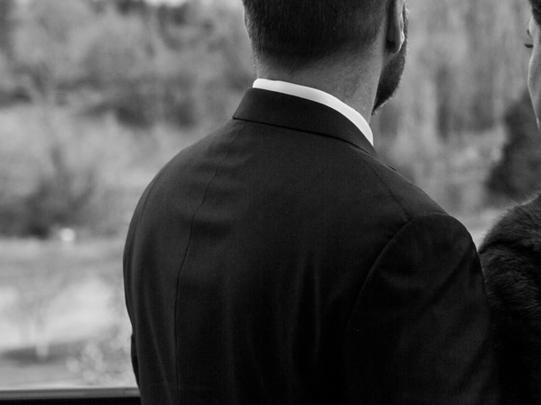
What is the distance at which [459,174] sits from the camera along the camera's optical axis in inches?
1066

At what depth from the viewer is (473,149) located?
2742 cm

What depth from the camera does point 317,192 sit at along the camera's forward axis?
87 centimetres

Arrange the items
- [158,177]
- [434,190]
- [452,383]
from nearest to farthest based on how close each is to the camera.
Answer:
1. [452,383]
2. [158,177]
3. [434,190]

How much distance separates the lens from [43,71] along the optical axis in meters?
28.8

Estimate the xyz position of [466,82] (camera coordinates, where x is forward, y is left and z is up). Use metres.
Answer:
(27.95, -5.60, 3.46)

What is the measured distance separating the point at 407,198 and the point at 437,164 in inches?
1053

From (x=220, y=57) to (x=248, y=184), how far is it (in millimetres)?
27693

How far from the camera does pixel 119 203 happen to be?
2847cm

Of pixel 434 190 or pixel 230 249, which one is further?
pixel 434 190

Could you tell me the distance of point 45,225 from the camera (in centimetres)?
2946

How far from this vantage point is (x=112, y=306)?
90.1 feet

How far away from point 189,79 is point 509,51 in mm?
9201

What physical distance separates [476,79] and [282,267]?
2791 centimetres

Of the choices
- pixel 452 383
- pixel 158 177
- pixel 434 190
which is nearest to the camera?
pixel 452 383

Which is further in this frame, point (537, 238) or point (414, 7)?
point (414, 7)

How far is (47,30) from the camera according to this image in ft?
95.4

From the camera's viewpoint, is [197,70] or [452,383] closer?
[452,383]

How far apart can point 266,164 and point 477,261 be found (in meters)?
0.21

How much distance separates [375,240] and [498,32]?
28.2m

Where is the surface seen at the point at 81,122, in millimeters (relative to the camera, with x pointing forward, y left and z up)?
(29332, 5304, 2276)

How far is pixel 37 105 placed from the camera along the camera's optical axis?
1154 inches

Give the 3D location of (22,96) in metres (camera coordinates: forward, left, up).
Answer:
(29.03, 6.81, 2.95)
